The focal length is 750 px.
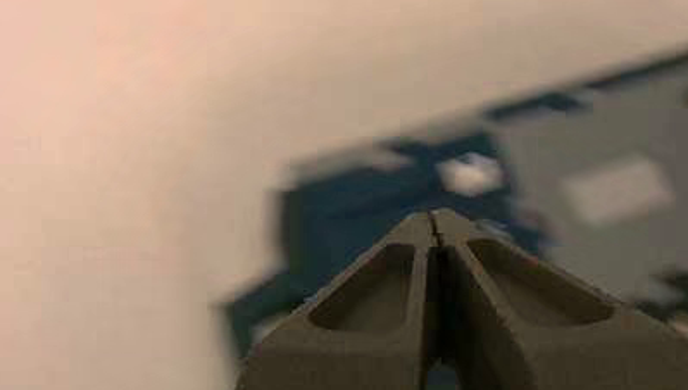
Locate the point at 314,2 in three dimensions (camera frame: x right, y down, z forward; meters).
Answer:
(-0.018, -0.122, 0.464)

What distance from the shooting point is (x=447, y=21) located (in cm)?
46.9

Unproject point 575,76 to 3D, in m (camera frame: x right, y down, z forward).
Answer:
(0.148, -0.076, 0.465)

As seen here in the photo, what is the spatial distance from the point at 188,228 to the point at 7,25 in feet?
0.545

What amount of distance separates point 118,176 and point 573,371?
0.368m

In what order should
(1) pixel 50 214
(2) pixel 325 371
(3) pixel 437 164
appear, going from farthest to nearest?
(1) pixel 50 214, (3) pixel 437 164, (2) pixel 325 371

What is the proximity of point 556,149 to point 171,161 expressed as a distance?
20.9cm

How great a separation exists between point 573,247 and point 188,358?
0.197 m

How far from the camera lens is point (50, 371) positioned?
1.252 ft

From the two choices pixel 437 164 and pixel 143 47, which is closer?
pixel 437 164

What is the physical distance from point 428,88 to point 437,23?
0.158 feet

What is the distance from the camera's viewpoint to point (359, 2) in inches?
18.38

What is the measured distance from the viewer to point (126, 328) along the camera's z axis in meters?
0.392

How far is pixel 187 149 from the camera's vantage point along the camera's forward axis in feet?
1.395

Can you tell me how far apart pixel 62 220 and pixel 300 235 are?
0.492ft

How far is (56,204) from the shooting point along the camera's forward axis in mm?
409

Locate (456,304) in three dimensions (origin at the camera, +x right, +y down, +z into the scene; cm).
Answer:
(1.8, 1.7, 12.1)

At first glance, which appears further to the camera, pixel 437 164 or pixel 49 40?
pixel 49 40

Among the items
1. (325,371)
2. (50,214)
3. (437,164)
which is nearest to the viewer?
(325,371)

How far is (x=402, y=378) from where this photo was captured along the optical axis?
0.264ft

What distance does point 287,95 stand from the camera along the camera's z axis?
44.2 centimetres

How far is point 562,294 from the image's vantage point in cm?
9.9

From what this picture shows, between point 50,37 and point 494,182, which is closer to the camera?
point 494,182
